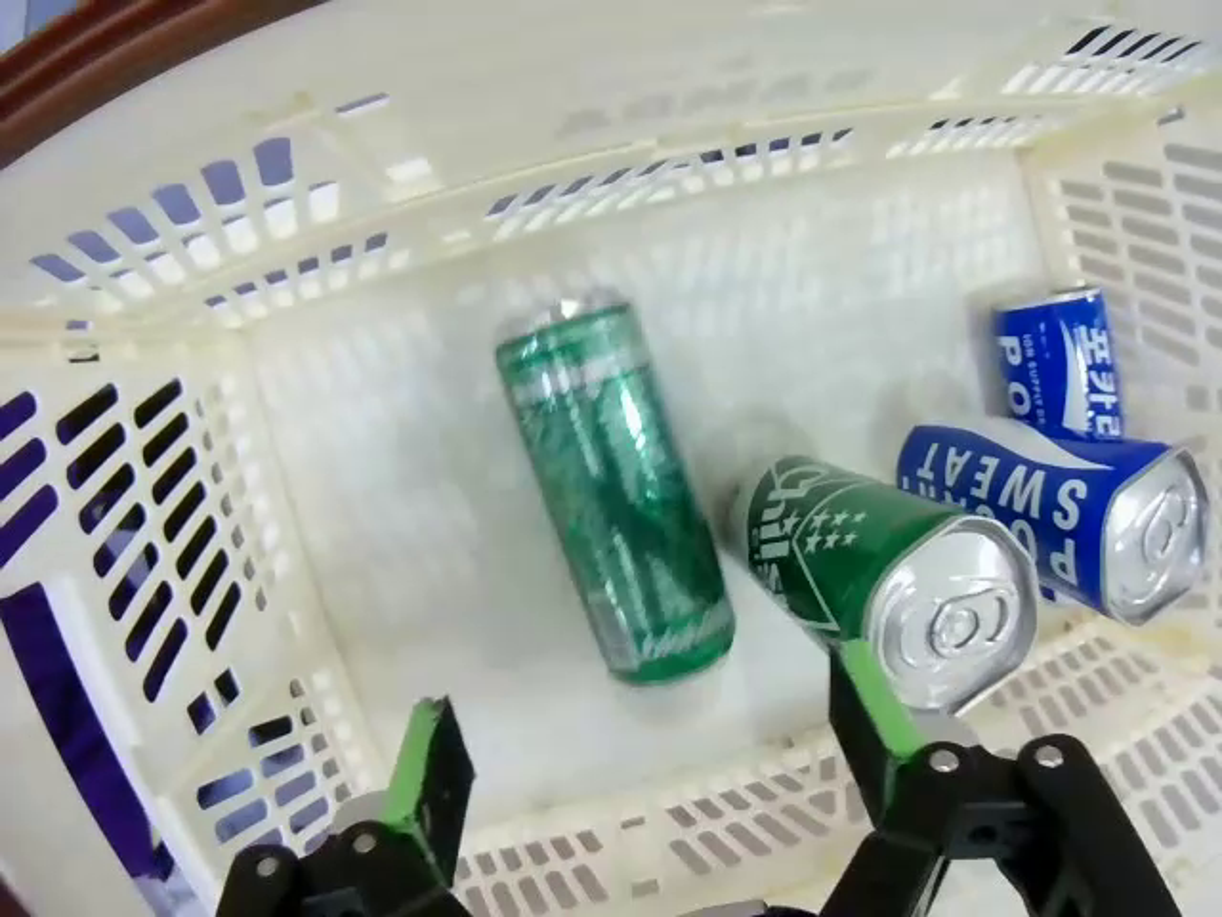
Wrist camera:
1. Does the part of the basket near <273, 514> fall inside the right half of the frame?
no
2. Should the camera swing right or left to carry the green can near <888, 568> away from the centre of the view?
left
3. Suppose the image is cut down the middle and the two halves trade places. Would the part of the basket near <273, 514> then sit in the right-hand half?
yes
